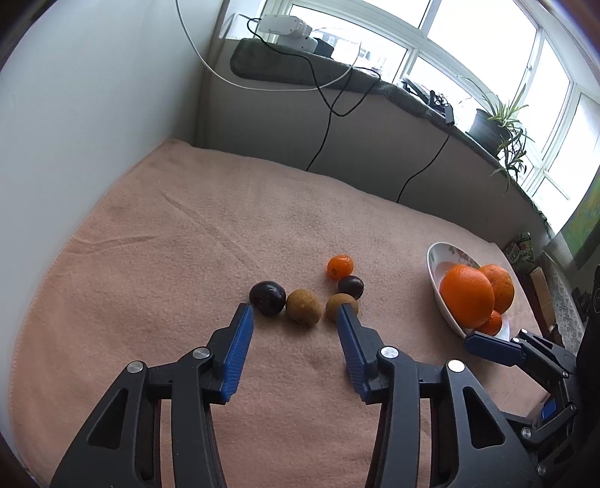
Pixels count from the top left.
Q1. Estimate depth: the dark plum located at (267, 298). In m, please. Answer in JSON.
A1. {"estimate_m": 0.167}

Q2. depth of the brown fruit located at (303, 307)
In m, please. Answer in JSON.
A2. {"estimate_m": 0.167}

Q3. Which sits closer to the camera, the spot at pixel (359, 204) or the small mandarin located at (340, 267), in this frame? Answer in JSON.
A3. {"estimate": "small mandarin located at (340, 267)"}

